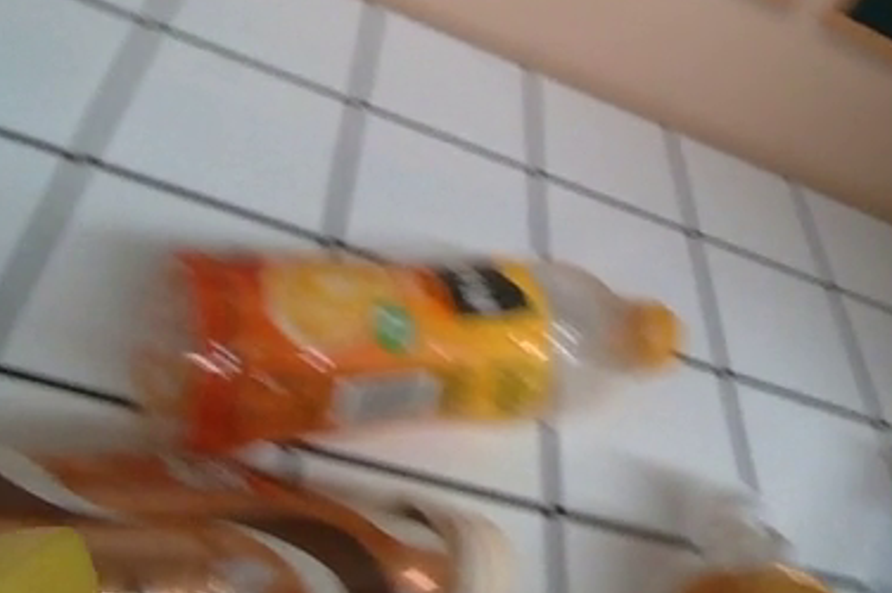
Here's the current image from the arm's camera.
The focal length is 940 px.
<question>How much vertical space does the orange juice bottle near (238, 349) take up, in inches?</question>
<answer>2.5 inches.</answer>
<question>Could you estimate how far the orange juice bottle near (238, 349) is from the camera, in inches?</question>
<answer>10.3 inches.</answer>
